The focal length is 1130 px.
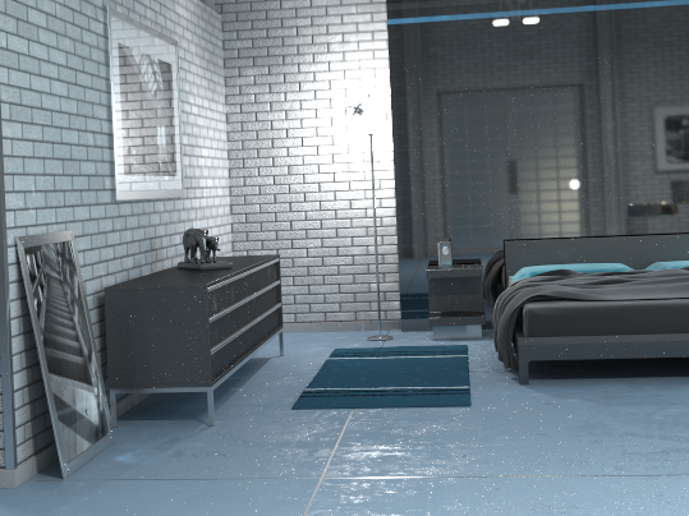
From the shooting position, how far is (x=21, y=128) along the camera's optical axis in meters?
4.59

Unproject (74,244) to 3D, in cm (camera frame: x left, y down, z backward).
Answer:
(124, -6, -515)

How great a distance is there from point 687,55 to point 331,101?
2633 millimetres

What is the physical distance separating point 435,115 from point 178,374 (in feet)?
12.3

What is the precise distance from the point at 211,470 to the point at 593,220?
183 inches

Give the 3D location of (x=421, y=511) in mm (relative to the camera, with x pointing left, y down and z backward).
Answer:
(-258, 860, -3934)

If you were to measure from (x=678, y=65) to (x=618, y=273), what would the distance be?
75.8 inches

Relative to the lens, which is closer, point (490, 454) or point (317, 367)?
point (490, 454)

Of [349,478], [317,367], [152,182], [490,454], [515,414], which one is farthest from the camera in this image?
[317,367]

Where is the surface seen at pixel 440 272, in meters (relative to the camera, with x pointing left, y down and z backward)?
(-0.67, 0.10, -8.07)

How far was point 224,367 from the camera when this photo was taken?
585 cm

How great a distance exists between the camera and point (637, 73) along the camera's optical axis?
8.34m

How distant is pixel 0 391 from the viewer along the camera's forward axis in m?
4.43

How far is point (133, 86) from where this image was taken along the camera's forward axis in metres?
6.20

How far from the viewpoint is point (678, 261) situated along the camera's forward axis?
26.4ft

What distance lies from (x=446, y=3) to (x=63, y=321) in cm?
464

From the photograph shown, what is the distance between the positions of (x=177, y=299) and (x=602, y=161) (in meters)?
4.12

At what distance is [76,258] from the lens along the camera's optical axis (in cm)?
514

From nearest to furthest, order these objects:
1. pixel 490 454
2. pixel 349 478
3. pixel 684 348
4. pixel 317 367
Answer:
pixel 349 478 → pixel 490 454 → pixel 684 348 → pixel 317 367

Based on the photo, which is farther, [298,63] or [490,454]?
[298,63]

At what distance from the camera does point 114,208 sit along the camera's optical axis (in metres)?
5.84

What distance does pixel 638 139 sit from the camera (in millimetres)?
8365

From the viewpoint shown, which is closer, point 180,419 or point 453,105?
point 180,419
